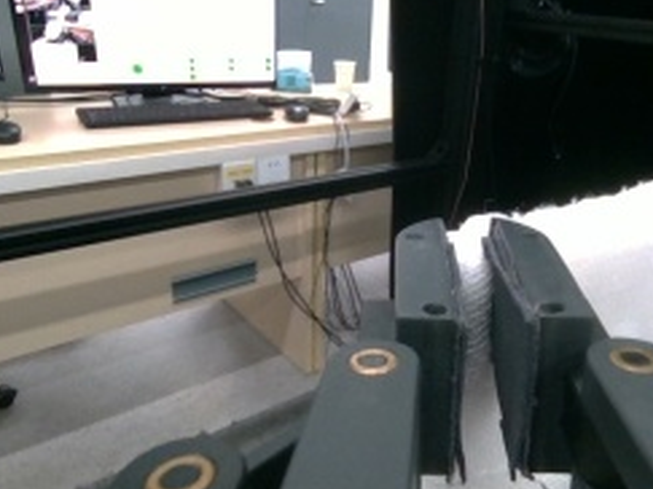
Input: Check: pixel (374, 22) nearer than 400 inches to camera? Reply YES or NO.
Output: YES
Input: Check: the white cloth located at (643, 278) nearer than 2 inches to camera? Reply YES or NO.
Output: NO
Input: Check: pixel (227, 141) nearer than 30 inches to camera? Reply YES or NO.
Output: NO
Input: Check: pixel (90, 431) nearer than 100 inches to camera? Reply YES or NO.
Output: YES
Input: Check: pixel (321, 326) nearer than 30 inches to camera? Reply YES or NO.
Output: NO
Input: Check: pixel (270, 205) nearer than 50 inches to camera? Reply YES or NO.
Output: YES
